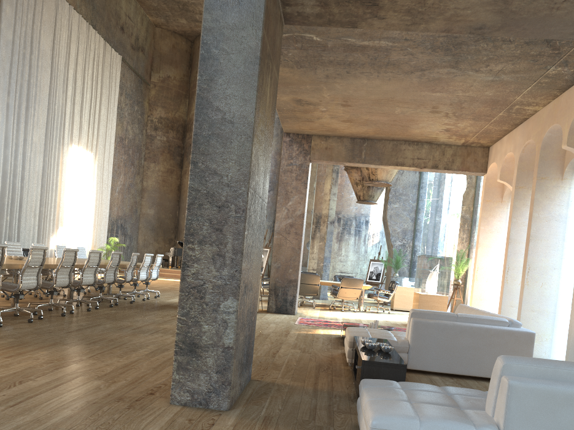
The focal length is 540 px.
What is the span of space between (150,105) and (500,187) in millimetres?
19114

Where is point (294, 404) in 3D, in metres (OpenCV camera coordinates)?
(0.06, 1.50, 4.13)

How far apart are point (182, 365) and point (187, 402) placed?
0.27 metres

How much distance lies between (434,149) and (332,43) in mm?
5204

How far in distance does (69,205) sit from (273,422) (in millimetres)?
16878

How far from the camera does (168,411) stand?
362cm

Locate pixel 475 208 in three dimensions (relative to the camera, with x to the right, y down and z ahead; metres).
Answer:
(7.71, -0.22, 22.45)

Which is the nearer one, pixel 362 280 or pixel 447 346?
pixel 447 346

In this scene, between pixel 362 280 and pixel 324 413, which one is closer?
pixel 324 413

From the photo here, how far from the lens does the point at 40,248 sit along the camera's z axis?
23.6 feet

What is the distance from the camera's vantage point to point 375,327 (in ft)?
25.7

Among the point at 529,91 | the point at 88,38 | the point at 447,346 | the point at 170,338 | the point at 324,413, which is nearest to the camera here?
the point at 324,413

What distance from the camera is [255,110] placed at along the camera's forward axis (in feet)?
13.0

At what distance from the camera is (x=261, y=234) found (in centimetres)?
478

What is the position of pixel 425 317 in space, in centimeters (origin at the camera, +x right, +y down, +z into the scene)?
(159, 117, 611)

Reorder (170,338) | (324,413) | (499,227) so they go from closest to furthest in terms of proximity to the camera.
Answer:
(324,413) → (170,338) → (499,227)

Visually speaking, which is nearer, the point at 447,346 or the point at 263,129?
the point at 263,129

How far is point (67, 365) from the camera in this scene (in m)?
4.72

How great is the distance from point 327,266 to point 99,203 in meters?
9.43

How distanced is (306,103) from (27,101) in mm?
10169

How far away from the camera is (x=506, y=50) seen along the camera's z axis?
6.74 meters

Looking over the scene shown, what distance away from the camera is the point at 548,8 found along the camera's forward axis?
4446 mm

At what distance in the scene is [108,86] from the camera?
70.4 ft
